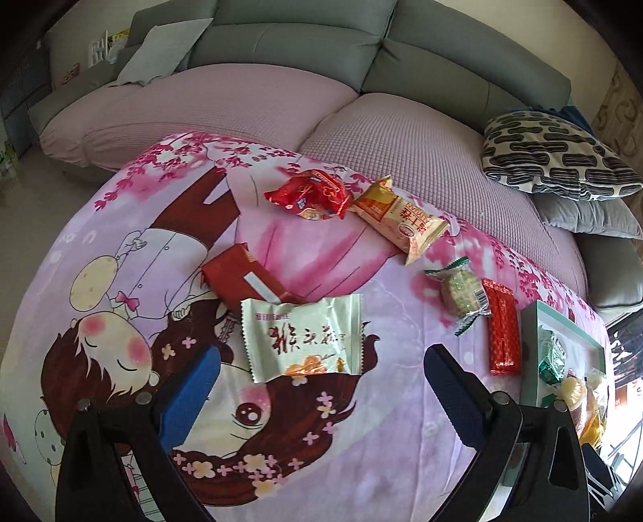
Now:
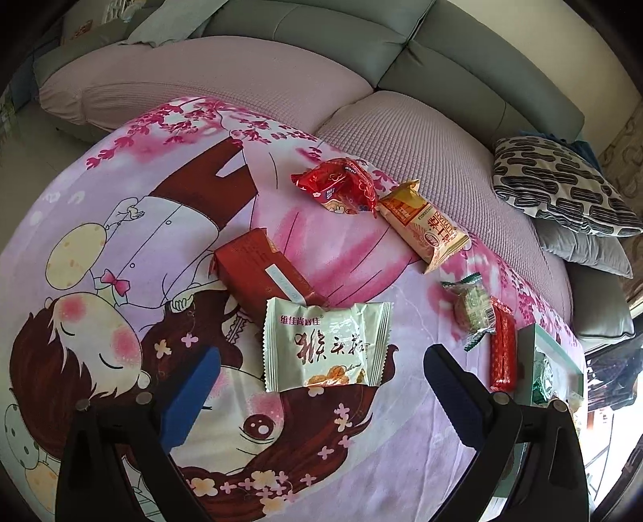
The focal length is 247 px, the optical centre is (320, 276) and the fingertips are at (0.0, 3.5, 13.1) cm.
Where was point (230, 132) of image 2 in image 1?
[215, 162]
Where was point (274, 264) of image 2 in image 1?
[251, 272]
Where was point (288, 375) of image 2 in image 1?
[269, 365]
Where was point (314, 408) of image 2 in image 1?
[298, 396]
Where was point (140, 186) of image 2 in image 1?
[141, 221]
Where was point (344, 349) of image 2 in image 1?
[316, 339]
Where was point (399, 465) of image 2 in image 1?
[389, 453]
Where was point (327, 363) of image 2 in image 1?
[301, 353]
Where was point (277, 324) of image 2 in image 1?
[253, 321]
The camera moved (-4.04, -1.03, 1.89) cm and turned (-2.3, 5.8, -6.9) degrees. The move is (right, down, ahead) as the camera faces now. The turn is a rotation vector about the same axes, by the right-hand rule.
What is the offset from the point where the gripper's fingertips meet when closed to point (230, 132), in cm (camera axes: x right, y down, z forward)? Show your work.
In image 1: (215, 162)
Lens distortion: noticeable, but triangulation still works here
With the camera's turn undone = (215, 162) rotated by (2.3, -5.8, 6.9) degrees = (198, 130)
Parallax in x = 198 - 230 = -32 px
Pixels from centre = 198 - 320 = -122 px
Depth = (focal length * move right - pixels from centre * move ahead) / parallax = (247 * (-4.04) - (-122) * 1.89) / (-32) = (-997.88 - (-230.58)) / (-32) = -767.3 / (-32) = 24.0 cm
Right of the camera ≈ -10.5 cm
Down from the camera ≈ -16.9 cm
From the fingertips = (right, down, depth) - fingertips = (-10.5, -16.9, 24.0) - (0.0, 3.5, 13.1) = (-10.5, -20.4, 10.9) cm
Would closing now pinch that exact spot? no
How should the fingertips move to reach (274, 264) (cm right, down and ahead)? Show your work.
In image 1: (251, 272)
Lens distortion: small
With the camera's turn undone = (251, 272) rotated by (2.3, -5.8, 6.9) degrees = (225, 252)
Parallax in x = 225 - 274 = -49 px
Pixels from centre = 225 - 320 = -95 px
Depth = (focal length * move right - pixels from centre * move ahead) / parallax = (247 * (-4.04) - (-95) * 1.89) / (-49) = (-997.88 - (-179.55)) / (-49) = -818.33 / (-49) = 16.7 cm
Right of the camera = (x - centre x) * depth / focal length = (274 - 320) * 16.7 / 247 = -3.1 cm
Down from the camera = (y - centre y) * depth / focal length = (264 - 276) * 16.7 / 247 = -0.8 cm
From the fingertips = (right, down, depth) - fingertips = (-3.1, -0.8, 16.7) - (0.0, 3.5, 13.1) = (-3.1, -4.3, 3.6) cm
Would closing now pinch that exact spot? no
